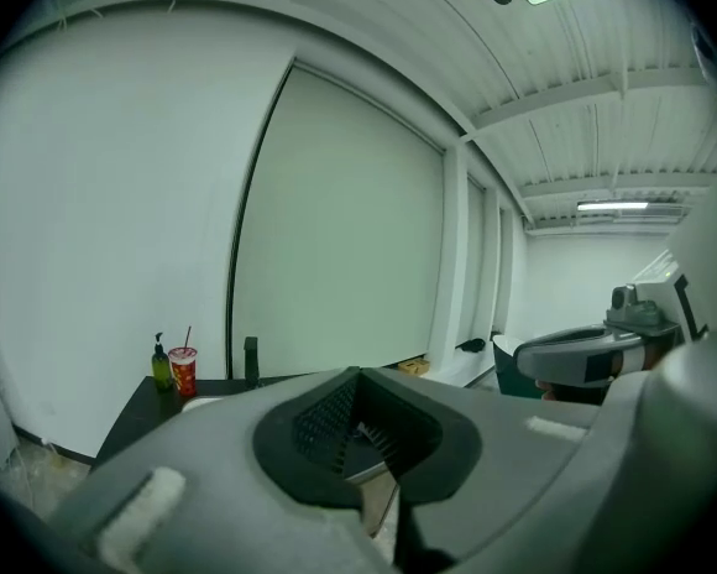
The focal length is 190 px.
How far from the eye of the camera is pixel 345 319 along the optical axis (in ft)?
3.567

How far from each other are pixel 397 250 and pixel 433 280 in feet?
1.596

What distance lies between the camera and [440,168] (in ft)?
4.858

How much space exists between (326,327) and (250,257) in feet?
1.780

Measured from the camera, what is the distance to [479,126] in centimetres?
118.4

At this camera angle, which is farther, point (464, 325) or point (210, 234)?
point (464, 325)

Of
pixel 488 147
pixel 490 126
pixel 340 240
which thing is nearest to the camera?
pixel 340 240

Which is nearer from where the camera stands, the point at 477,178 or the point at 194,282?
the point at 194,282

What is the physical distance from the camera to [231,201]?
22.92 inches

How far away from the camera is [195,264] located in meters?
0.540

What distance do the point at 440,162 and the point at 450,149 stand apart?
7.60 inches

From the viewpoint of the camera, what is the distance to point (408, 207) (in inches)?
50.41

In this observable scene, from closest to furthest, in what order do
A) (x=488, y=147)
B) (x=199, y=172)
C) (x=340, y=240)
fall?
1. (x=199, y=172)
2. (x=340, y=240)
3. (x=488, y=147)

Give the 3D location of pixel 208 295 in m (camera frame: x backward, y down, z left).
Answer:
(-0.577, 0.036, 0.554)

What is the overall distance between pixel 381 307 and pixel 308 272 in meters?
0.543

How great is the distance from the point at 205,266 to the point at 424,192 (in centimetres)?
153.4

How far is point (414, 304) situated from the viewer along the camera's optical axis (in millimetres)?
1407

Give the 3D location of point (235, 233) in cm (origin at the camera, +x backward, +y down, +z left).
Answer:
(-72.3, -23.7, 55.3)

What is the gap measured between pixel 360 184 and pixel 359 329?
0.898 m

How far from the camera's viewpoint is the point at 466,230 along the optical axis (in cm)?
151.8

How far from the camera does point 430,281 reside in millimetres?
1492

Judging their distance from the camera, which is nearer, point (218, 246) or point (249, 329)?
point (218, 246)

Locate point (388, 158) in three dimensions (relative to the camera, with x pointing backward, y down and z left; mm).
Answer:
(-1144, -906, -219)
